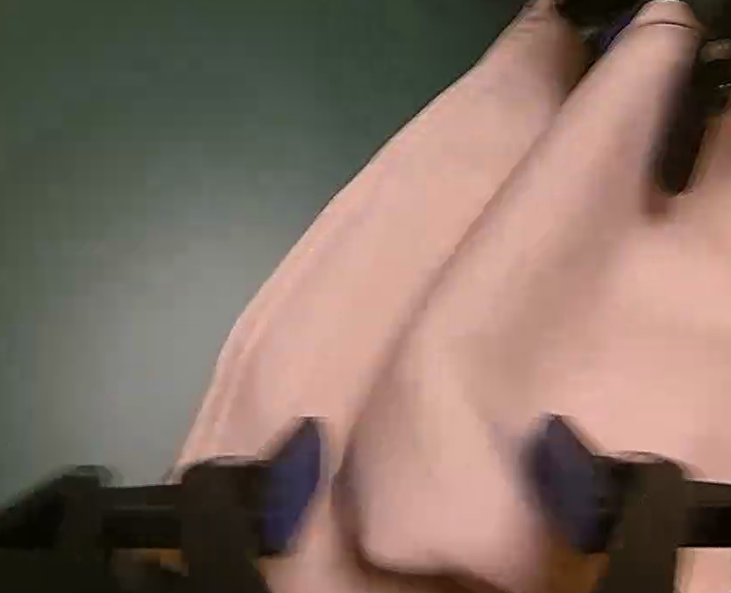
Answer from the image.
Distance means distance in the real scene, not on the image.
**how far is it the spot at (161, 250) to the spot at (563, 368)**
11.5 cm

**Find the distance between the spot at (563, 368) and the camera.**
16.7 cm

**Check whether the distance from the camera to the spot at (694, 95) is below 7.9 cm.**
no

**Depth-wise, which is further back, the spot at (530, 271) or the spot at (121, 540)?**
the spot at (530, 271)

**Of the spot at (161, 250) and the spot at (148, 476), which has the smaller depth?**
the spot at (148, 476)

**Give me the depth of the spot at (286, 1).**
22.6 cm

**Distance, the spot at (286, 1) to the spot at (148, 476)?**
17.3 cm

